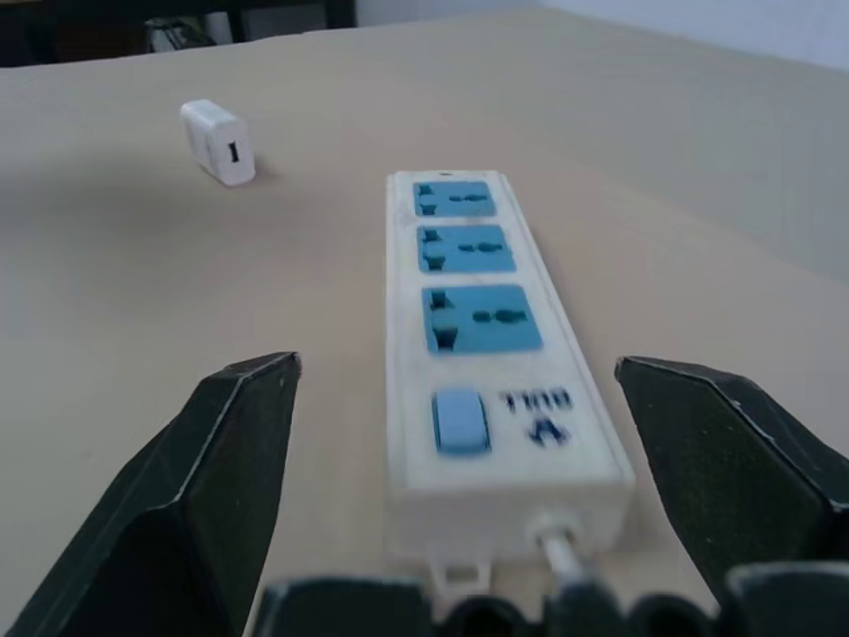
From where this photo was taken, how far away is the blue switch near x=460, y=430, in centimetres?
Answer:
It's roughly 12.4 centimetres from the lens.
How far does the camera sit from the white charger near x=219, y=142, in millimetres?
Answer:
Somewhere near 292 millimetres.
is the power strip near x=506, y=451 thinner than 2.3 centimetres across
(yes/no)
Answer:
no
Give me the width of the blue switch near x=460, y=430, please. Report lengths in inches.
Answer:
It measures about 0.5 inches.
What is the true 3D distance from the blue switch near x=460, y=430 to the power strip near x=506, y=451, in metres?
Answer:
The distance is about 0.011 metres.
